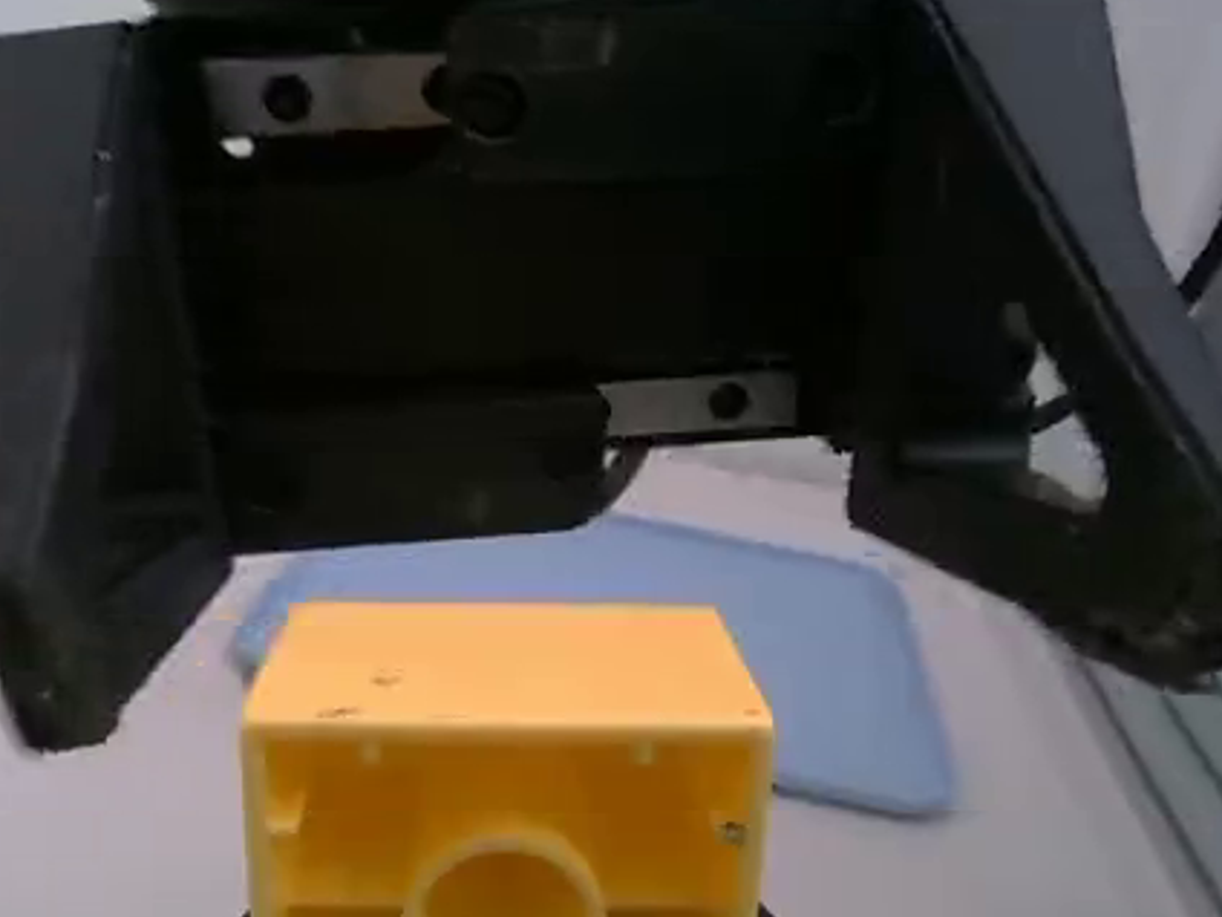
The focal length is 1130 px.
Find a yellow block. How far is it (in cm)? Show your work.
Position in the image: (511, 667)
Endpoints: (252, 914), (759, 914)
Apparent span = 759 − 252 = 507 px
Real span ≈ 3.3 cm
Distance from the camera = focal length × real span ÷ apparent span = 1130 × 3.3 ÷ 507 = 7.4 cm
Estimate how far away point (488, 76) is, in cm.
12.7
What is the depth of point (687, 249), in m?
0.141
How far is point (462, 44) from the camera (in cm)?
12.4
